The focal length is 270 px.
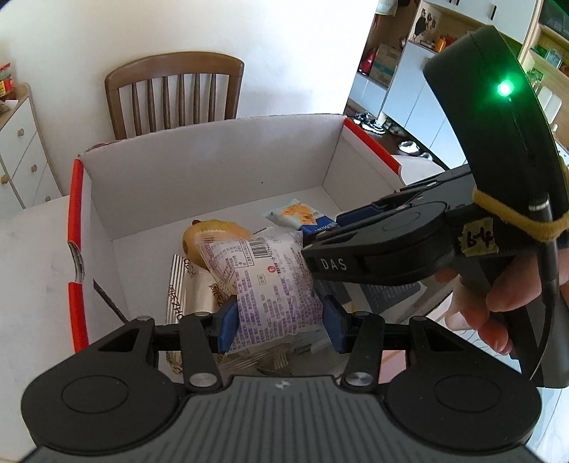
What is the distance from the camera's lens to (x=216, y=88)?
79.0cm

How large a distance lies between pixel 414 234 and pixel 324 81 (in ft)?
3.67

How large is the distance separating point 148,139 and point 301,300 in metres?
0.17

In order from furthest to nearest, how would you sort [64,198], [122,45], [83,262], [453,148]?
[453,148]
[122,45]
[64,198]
[83,262]

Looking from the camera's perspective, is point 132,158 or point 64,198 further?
point 64,198

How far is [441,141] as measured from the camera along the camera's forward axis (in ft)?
5.94

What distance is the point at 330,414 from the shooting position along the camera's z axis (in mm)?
47

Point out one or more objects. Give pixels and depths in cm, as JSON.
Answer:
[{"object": "biscuit pack", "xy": [302, 215], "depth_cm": 23.6}]

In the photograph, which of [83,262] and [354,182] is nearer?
[83,262]

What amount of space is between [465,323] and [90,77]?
101.1cm

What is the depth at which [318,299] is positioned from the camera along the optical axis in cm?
15.0

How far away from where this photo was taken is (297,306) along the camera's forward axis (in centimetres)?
14.4

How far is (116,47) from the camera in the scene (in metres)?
0.54

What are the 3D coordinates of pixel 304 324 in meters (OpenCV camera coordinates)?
(0.013, 0.049, 0.143)

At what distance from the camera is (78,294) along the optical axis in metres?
0.10

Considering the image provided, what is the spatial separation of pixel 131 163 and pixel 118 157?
0.01m

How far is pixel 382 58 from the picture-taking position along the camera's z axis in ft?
6.59

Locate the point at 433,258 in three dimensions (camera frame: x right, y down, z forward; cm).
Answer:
(5.8, 0.8, 8.9)
